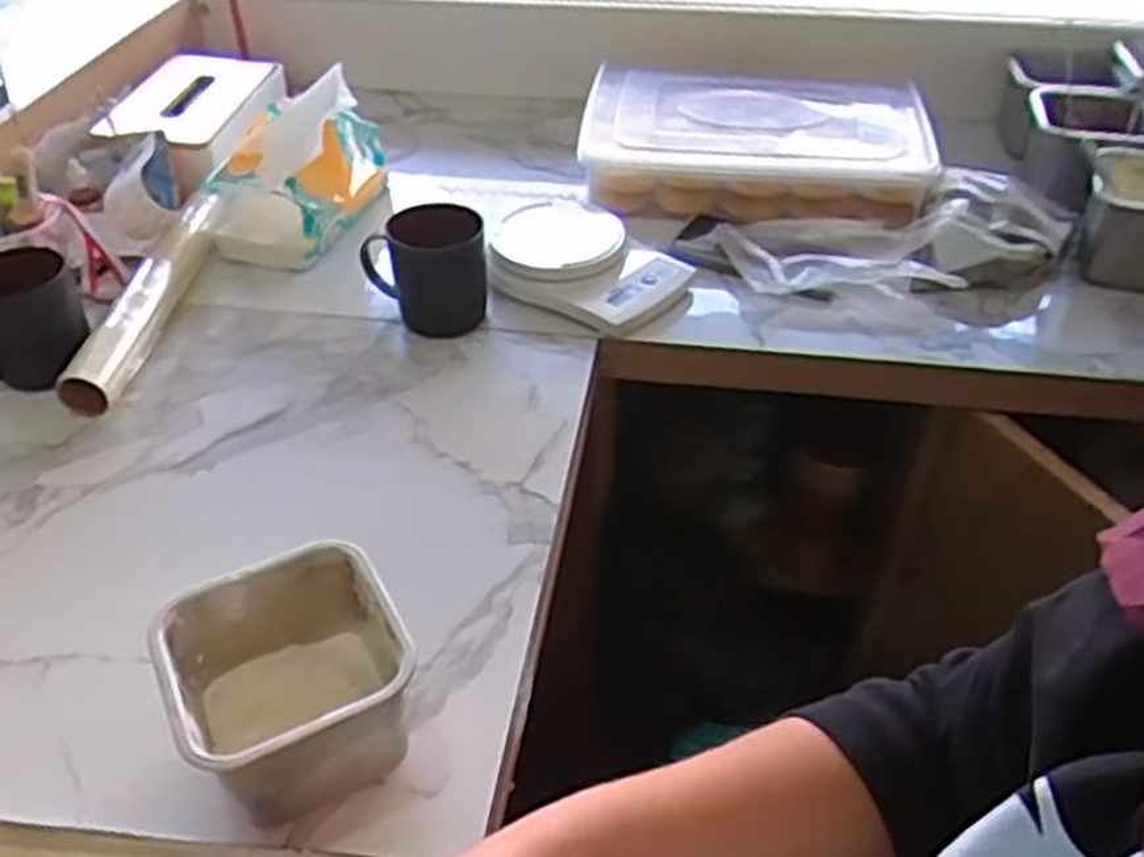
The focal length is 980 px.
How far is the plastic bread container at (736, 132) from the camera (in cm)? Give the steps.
Edges: (577, 137), (942, 160)
True size ≈ 39.4 cm
Size in the image = √((942 - 577)² + (160 - 137)²) = 366 px
Depth = focal length × true size / size in the image = 980 × 39.4 / 366 = 105.5 cm
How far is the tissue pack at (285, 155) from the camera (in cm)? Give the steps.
Edges: (356, 103), (218, 250)
True size ≈ 21.0 cm
Size in the image = √((356 - 218)² + (250 - 103)²) = 202 px
Depth = focal length × true size / size in the image = 980 × 21.0 / 202 = 101.9 cm
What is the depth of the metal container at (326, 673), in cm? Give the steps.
Edges: (170, 731), (413, 640)
True size ≈ 14.5 cm
Size in the image = √((413 - 170)² + (731 - 640)²) = 259 px
Depth = focal length × true size / size in the image = 980 × 14.5 / 259 = 54.9 cm
